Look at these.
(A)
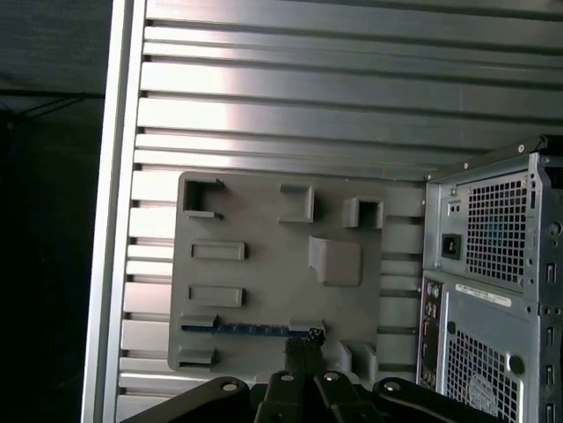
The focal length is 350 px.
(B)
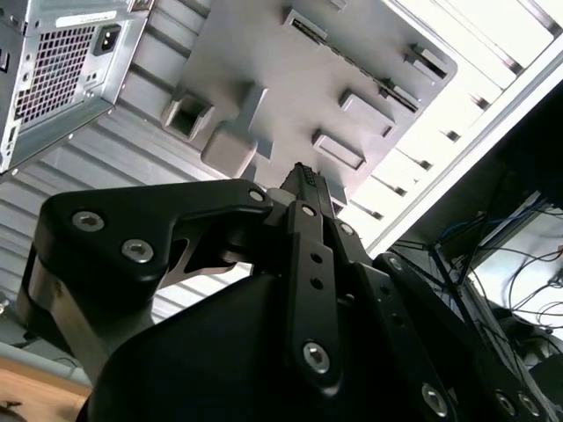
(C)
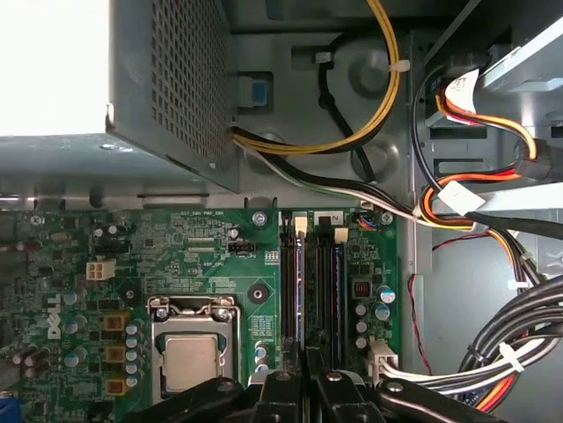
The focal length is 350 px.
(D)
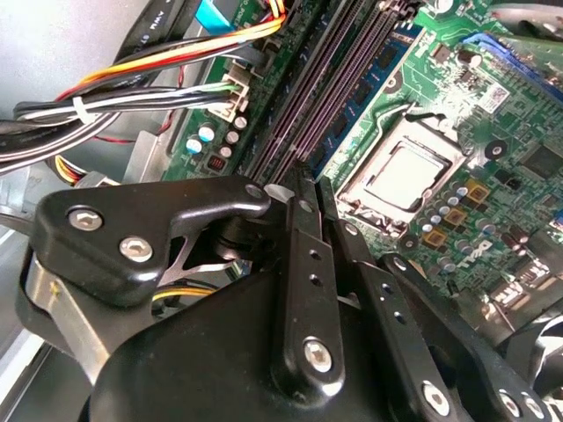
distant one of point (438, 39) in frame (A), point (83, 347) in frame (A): Point (83, 347) in frame (A)
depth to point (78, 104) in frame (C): 6.1 centimetres
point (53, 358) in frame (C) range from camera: 20.3 centimetres
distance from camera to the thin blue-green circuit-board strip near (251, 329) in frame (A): 34.9 centimetres
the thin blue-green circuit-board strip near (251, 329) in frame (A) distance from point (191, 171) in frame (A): 17.6 centimetres
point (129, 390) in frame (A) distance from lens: 36.7 centimetres
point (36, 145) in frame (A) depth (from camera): 117.0 centimetres
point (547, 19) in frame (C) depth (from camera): 10.7 centimetres
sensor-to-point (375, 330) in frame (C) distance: 19.1 centimetres
